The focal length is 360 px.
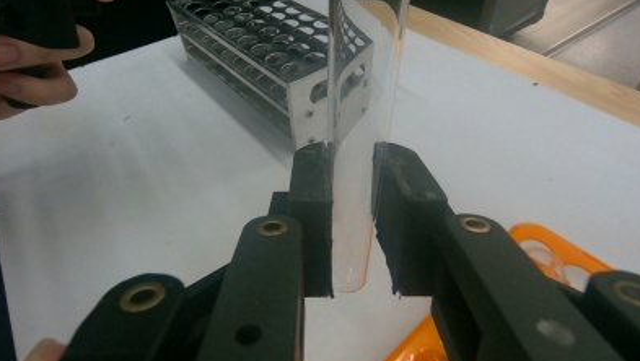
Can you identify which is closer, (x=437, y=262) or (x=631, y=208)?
(x=437, y=262)

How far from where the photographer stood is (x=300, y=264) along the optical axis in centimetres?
6.2

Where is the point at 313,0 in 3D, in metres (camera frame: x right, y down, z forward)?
(-0.010, -0.288, 0.562)

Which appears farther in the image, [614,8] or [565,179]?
[614,8]

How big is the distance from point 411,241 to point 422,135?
0.893ft

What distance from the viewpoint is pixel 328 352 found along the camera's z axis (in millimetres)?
210

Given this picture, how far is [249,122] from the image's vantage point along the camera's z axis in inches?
14.16

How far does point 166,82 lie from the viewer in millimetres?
419

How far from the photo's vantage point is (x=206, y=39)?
373 millimetres

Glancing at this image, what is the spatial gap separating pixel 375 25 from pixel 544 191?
27.8cm

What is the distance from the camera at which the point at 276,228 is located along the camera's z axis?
74mm

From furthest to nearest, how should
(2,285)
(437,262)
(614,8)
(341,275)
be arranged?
(614,8)
(2,285)
(341,275)
(437,262)

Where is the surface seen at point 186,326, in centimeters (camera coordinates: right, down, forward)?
(-2.3, 2.5, 6.1)

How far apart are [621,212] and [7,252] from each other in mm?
466

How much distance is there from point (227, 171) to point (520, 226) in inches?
9.10

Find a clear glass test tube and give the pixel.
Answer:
[357,104]

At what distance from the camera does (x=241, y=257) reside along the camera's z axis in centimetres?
6.4

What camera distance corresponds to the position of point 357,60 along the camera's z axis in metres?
0.067
